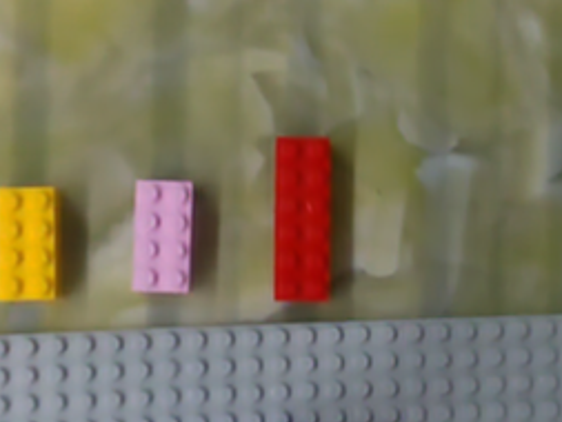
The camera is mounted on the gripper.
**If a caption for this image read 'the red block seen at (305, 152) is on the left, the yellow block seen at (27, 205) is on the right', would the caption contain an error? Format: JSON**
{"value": "yes"}

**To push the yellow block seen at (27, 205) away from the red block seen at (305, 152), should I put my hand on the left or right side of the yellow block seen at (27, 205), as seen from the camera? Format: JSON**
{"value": "right"}

